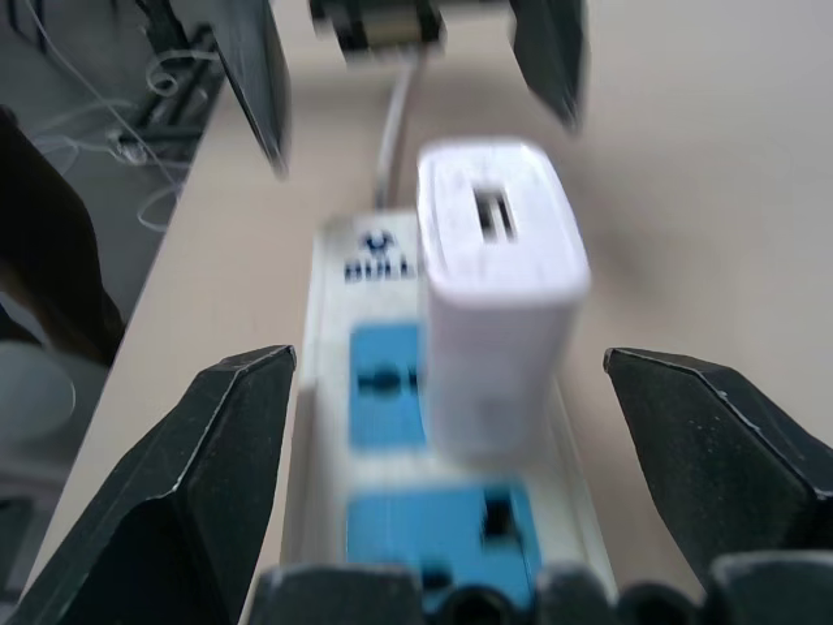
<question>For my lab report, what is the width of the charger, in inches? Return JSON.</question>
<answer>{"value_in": 1.0}</answer>
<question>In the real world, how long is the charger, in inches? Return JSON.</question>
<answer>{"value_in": 2.5}</answer>
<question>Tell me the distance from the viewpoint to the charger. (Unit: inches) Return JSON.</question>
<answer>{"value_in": 3.1}</answer>
